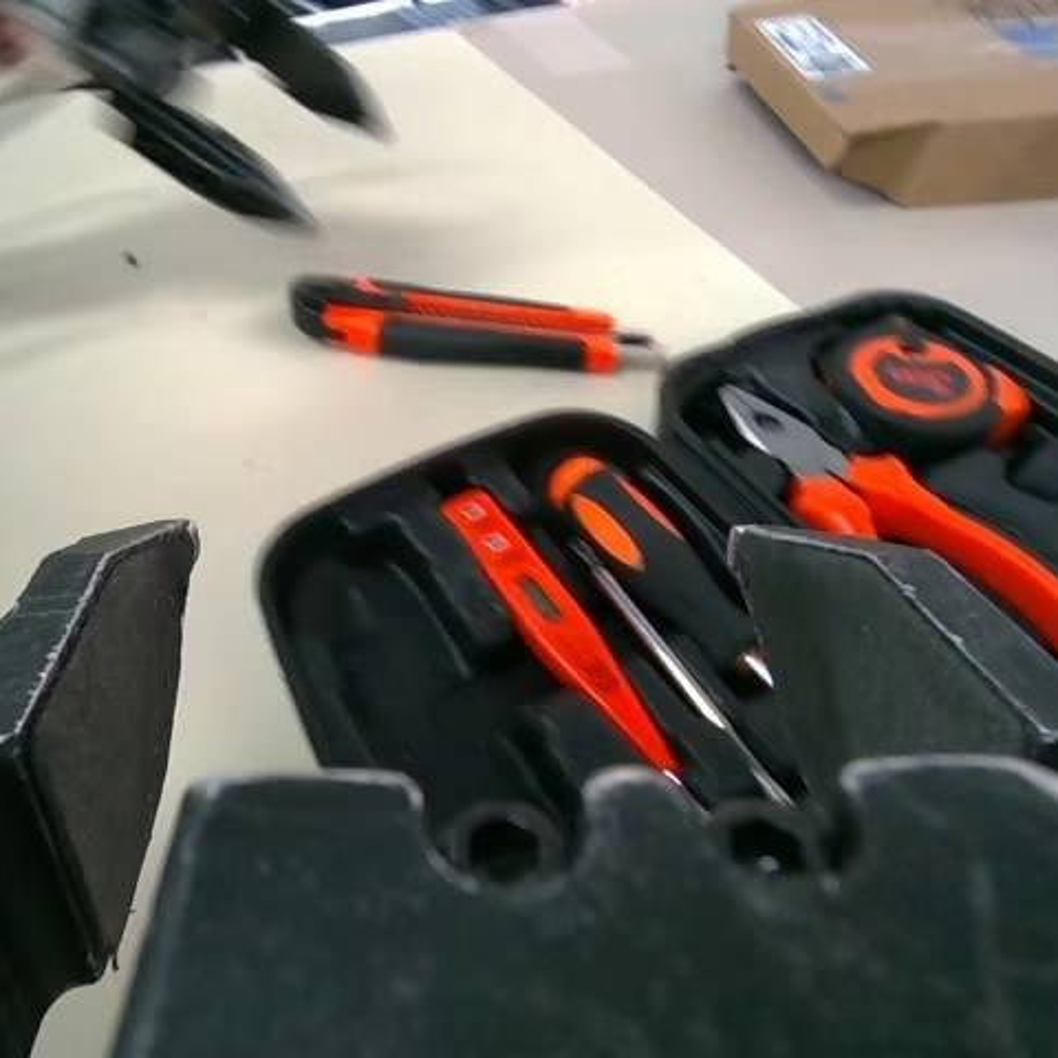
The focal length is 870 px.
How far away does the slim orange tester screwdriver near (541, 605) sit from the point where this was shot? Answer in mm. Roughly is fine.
253
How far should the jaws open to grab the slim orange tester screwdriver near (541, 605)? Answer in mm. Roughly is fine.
19
